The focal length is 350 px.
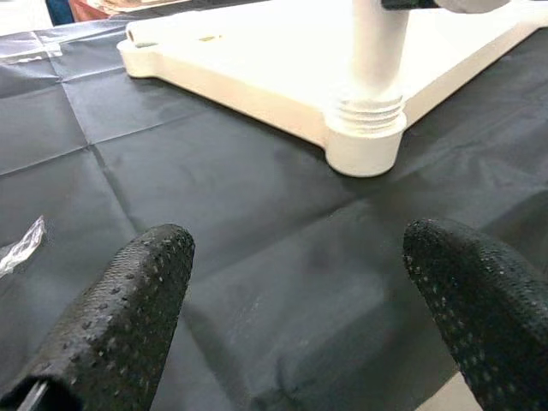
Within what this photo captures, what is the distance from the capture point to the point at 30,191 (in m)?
0.26

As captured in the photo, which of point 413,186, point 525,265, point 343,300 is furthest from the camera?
point 413,186

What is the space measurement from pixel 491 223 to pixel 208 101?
10.67 inches

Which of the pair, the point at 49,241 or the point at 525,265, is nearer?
the point at 525,265

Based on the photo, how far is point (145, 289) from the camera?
0.224 ft

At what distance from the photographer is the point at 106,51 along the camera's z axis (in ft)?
1.64

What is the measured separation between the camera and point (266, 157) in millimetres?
265

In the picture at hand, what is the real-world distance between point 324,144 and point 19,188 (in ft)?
0.77

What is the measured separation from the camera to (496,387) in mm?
67

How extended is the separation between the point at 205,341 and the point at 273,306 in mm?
36

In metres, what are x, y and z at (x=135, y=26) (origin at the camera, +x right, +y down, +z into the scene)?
(-0.160, -0.204, 0.385)

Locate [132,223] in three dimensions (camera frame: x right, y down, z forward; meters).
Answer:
(-0.093, 0.010, 0.221)

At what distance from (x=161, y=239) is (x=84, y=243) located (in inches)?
6.13

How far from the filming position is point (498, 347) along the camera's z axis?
66 millimetres

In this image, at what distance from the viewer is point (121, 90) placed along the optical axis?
39.0 centimetres

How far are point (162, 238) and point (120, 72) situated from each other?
1.396 feet

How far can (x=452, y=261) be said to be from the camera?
3.11 inches

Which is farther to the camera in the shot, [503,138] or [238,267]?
[503,138]

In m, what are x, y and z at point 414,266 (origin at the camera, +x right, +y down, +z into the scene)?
(0.039, 0.017, 0.097)

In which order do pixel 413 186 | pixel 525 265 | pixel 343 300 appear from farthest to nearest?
pixel 413 186
pixel 343 300
pixel 525 265

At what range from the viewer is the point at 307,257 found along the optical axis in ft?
0.63

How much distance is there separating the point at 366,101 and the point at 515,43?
337 mm

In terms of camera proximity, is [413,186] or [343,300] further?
[413,186]
